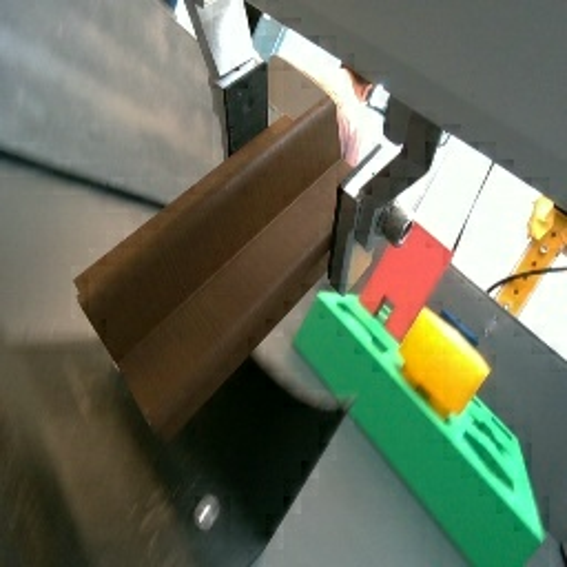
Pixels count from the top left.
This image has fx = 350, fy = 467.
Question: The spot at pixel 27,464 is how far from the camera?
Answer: Around 12.5 cm.

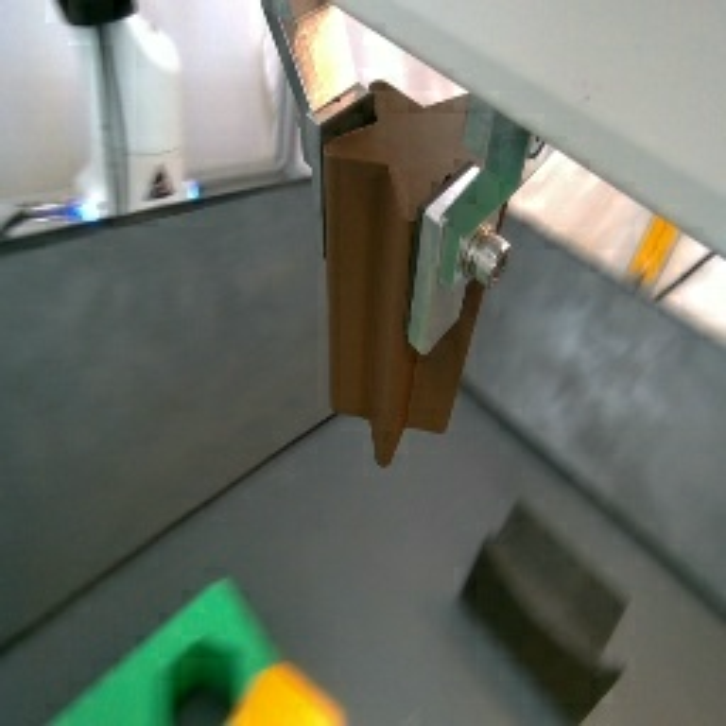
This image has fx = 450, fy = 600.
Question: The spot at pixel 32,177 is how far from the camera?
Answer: Around 78.9 cm.

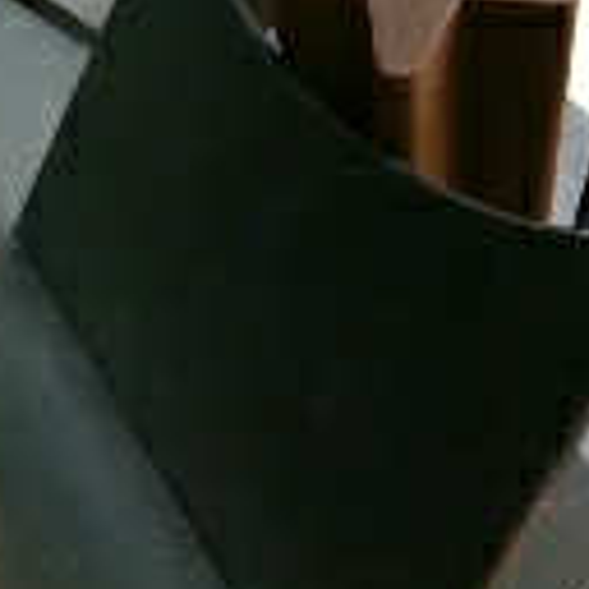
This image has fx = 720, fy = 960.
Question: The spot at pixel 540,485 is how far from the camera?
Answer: Around 9.3 cm.

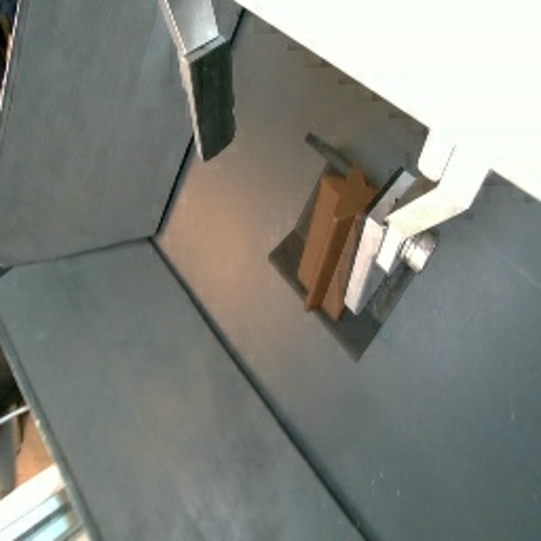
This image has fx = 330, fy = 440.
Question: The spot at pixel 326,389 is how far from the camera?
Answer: Around 36.6 cm.

